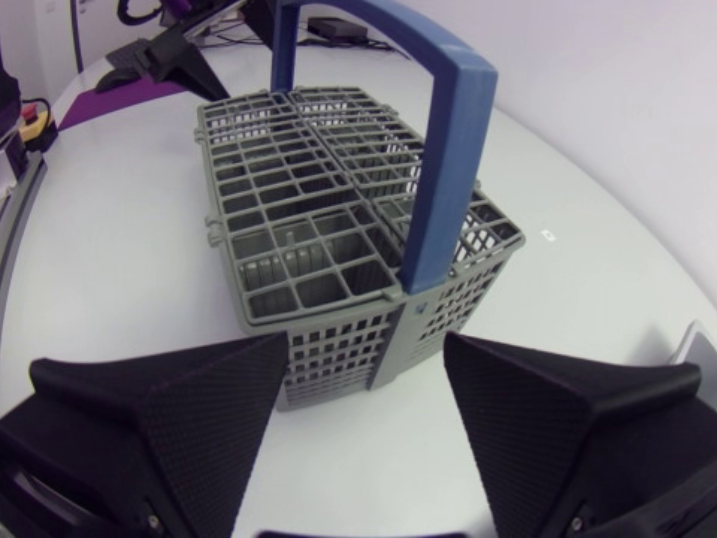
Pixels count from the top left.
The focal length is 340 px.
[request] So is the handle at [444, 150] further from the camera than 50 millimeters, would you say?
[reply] yep
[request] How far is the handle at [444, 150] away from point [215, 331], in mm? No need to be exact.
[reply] about 216 millimeters
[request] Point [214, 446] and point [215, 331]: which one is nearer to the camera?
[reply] point [214, 446]
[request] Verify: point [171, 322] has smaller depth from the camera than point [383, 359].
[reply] nope
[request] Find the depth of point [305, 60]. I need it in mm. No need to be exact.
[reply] about 719 millimeters
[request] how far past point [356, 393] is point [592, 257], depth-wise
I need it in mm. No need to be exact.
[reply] about 129 millimeters
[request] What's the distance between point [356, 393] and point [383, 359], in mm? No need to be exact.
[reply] about 60 millimeters
